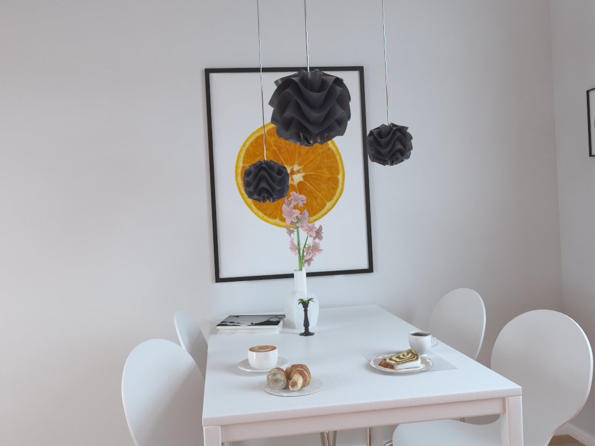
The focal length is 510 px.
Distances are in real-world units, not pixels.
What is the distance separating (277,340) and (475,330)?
2.89 ft

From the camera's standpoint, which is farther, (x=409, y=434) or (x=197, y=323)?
(x=197, y=323)

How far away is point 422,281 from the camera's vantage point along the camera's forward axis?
2.67m

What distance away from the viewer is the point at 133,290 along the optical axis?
2497mm

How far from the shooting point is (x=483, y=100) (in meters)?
2.71

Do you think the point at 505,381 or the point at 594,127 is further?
the point at 594,127

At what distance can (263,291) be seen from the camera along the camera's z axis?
2573 mm

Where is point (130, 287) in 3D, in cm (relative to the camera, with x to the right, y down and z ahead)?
(-73, 34, 249)

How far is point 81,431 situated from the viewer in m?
2.47

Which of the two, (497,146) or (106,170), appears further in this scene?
(497,146)

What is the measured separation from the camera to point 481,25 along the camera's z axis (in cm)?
271

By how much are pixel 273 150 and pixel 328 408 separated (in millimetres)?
1521

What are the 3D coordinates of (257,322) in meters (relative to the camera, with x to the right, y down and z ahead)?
(-0.10, 0.44, 2.14)

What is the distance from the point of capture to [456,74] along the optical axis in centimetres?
269

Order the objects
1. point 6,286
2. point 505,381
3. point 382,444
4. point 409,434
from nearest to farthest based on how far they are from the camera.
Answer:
1. point 505,381
2. point 409,434
3. point 6,286
4. point 382,444

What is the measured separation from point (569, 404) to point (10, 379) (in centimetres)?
234

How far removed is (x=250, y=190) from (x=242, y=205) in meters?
0.71

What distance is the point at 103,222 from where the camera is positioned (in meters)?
2.48

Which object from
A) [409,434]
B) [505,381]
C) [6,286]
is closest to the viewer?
[505,381]

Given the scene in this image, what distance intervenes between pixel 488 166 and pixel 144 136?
178cm

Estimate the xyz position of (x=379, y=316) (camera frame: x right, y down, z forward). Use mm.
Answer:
(441, 447, 2327)

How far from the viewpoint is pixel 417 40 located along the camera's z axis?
2669mm

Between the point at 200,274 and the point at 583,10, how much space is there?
2.28 meters
